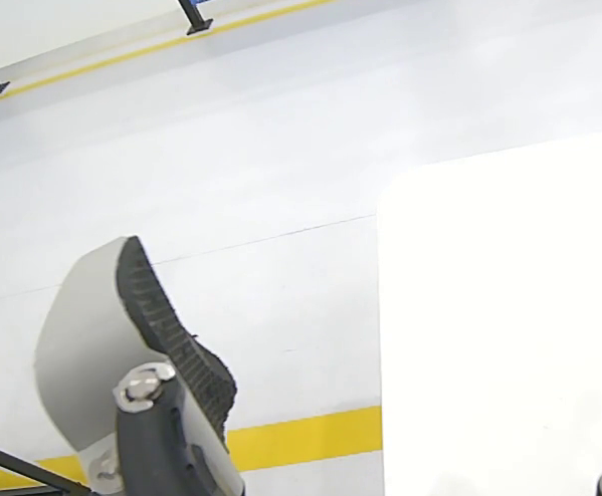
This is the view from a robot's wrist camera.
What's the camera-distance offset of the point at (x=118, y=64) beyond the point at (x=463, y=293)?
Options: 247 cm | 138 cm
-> 247 cm
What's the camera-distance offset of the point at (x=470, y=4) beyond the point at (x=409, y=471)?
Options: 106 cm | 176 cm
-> 176 cm
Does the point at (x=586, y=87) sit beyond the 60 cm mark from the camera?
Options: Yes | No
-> Yes
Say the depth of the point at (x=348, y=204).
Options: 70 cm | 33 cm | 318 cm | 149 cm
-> 149 cm
